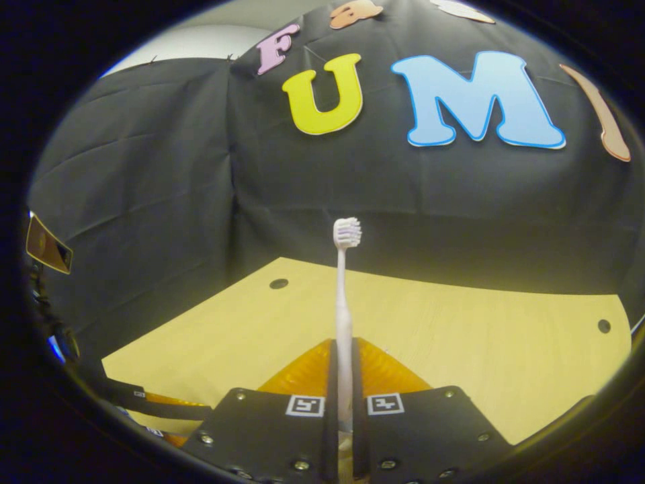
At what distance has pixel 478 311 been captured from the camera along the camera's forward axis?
32.4cm

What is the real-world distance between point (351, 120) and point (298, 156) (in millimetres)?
222

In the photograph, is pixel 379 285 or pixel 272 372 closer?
pixel 272 372

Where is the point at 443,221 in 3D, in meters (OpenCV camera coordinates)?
(0.269, -0.054, 0.427)

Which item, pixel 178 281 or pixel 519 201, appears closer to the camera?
pixel 519 201

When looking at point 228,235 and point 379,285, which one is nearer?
point 379,285

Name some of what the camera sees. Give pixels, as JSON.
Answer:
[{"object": "toothbrush", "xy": [342, 302]}, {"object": "stand", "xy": [48, 252]}]

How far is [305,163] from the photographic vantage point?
0.639 meters

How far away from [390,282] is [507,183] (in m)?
0.389

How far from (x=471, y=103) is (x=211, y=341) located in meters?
0.794

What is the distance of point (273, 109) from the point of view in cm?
63.6

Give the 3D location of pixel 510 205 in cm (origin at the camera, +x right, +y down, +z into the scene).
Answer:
(37.1, -8.9, 30.3)

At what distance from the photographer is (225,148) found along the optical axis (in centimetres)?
84.0

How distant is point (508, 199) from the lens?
302 millimetres

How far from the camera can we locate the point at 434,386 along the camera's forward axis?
0.204 meters

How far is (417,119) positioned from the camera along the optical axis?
15.07 inches

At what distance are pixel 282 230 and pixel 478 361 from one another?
2.481ft

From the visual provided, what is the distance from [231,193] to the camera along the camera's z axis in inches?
35.83
